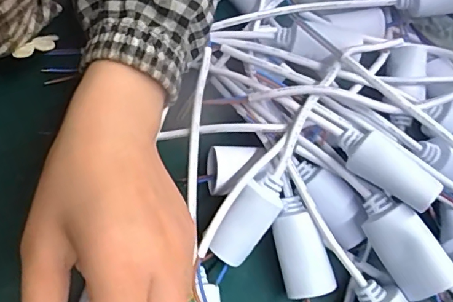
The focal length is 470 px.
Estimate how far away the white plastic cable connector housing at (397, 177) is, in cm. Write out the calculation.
Edges: (342, 135), (433, 202)
True size ~ 5.8 cm
Apparent size = sqrt((433 - 342)**2 + (202 - 135)**2) = 113 px
Distance from the camera = focal length * true size / apparent size = 470 * 5.8 / 113 = 24.1 cm
